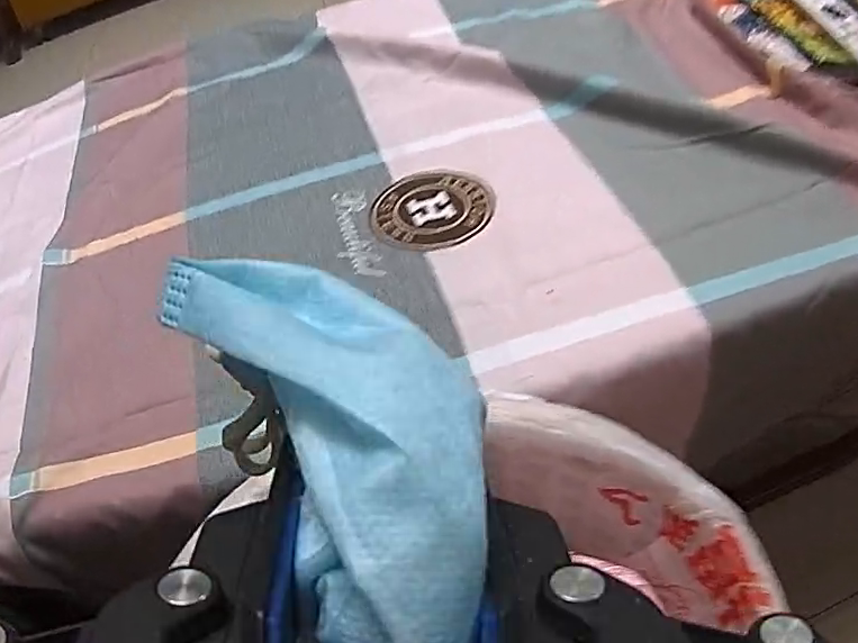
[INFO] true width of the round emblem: 8.2 cm
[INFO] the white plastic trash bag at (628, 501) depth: 30.9 cm
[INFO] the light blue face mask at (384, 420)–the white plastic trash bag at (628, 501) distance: 26.1 cm
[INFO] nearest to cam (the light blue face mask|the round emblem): the light blue face mask
